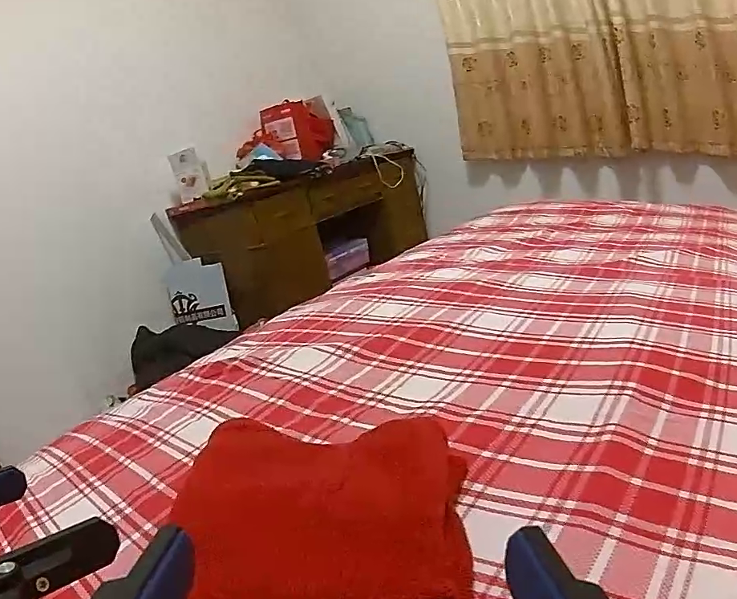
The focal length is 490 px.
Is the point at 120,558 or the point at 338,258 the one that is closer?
the point at 120,558

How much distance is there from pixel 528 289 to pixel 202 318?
168.3 centimetres

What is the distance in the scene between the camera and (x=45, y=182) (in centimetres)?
161.2

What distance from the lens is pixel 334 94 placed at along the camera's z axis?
2.71 m

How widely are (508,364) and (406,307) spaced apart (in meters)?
0.23

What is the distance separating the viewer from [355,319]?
0.66 meters

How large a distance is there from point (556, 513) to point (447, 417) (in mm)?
144

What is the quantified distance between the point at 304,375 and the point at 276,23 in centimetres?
261.2

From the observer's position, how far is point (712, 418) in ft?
1.01

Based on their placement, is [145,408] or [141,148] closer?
[145,408]

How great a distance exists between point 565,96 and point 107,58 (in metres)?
1.95

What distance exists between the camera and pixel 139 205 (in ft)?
6.38

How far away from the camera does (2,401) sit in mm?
1482

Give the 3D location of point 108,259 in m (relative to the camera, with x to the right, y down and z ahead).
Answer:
(-1.065, -0.206, 1.849)

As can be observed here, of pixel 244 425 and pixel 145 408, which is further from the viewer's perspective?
pixel 145 408

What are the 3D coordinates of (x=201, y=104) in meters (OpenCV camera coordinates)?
(-0.773, -0.966, 2.155)

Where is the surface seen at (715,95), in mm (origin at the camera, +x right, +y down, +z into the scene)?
(1351, -891, 1479)

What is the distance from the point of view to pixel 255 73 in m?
2.38

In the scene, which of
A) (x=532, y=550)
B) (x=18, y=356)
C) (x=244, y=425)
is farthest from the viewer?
(x=18, y=356)

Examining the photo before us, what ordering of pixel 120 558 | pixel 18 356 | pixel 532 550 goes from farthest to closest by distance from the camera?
1. pixel 18 356
2. pixel 120 558
3. pixel 532 550

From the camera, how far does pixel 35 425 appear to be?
157.3 cm

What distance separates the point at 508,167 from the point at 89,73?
1.93 meters

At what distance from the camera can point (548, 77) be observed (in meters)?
1.92
